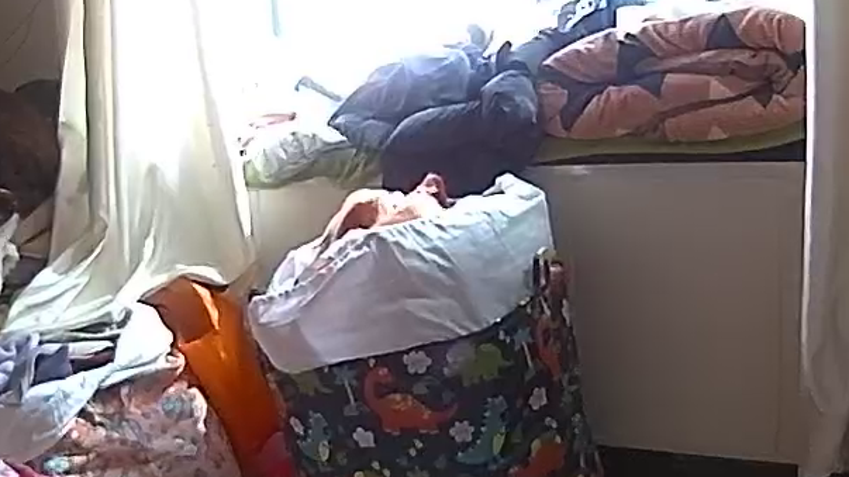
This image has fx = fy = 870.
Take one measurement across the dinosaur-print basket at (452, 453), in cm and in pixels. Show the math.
Real span ≈ 49.8 cm
Edges: (297, 474), (581, 407)
Span in pixels = √((581 - 297)² + (474 - 407)²) = 292 px
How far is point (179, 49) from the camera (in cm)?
191.3
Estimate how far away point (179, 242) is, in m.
1.91
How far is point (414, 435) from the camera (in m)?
1.31
